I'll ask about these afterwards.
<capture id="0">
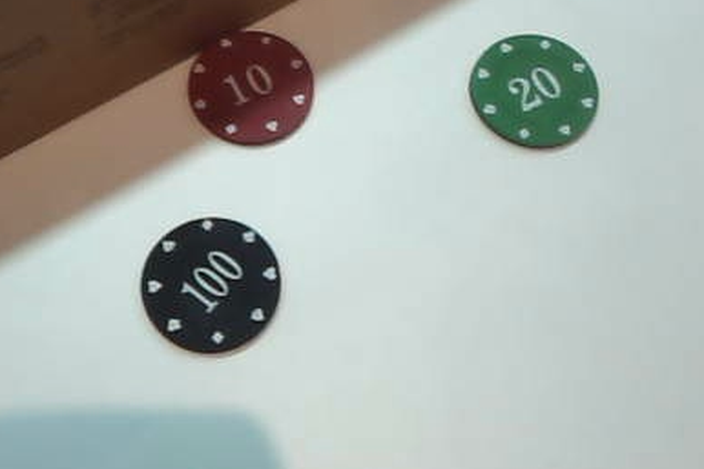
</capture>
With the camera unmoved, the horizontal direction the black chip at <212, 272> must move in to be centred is right.
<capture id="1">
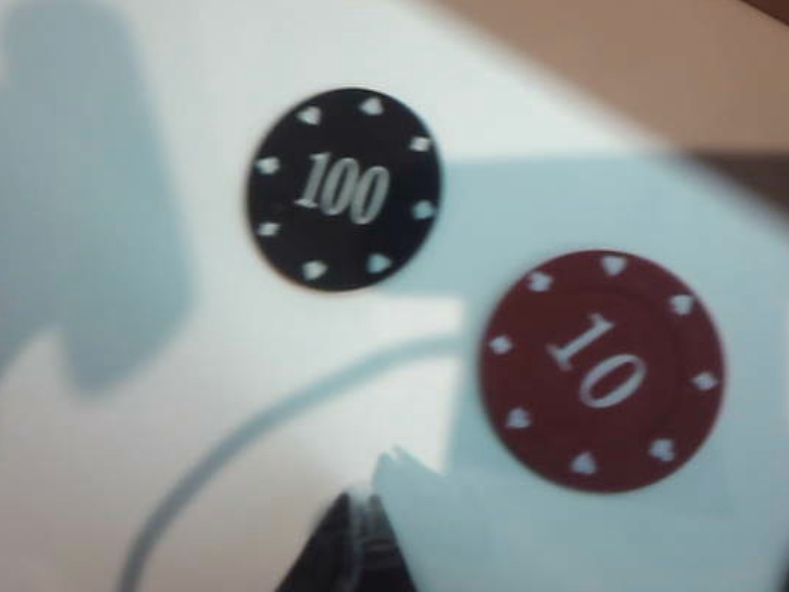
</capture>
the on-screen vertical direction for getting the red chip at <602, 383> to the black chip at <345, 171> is up
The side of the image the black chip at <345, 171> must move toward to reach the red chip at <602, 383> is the right.
